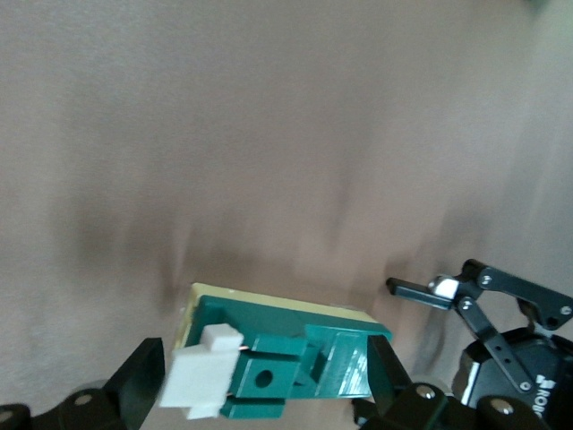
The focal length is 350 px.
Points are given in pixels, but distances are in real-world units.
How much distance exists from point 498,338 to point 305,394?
12.5cm

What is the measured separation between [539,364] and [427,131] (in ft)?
0.525

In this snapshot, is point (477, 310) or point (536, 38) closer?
point (477, 310)

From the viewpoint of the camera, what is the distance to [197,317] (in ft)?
0.524

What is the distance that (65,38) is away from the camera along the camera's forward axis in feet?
0.440

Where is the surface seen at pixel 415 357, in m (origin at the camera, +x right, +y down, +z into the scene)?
(0.100, 0.111, 0.270)

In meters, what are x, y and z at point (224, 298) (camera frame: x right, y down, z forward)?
(-0.031, 0.040, 0.169)

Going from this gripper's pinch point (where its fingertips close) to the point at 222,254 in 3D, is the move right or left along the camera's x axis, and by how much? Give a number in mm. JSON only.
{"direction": "left", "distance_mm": 24}

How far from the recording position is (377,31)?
19.5 cm

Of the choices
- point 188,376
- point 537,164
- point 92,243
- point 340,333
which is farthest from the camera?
point 537,164

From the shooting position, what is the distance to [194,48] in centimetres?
15.5

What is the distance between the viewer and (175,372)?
0.129m

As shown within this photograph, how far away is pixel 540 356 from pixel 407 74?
19.1 centimetres

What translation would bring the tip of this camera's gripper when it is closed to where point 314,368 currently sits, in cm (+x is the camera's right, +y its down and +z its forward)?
(2.4, 1.9, 1.5)

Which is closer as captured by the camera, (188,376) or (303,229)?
(188,376)

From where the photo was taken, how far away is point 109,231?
155 millimetres

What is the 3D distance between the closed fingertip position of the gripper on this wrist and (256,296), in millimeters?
32

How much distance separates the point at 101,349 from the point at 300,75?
167 mm

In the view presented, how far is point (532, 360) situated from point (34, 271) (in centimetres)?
27.3

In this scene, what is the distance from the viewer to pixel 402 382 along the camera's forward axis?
0.370ft

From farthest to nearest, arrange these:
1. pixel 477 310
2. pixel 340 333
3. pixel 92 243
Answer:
pixel 477 310 > pixel 340 333 > pixel 92 243

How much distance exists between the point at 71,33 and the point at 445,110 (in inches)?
8.37

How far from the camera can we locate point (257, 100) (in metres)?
0.173

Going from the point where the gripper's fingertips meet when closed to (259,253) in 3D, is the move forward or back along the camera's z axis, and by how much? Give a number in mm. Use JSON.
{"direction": "forward", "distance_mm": 26}

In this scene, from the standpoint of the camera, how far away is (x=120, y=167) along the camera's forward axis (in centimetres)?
15.2

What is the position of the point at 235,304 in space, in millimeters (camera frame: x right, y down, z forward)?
(-26, 43, 168)
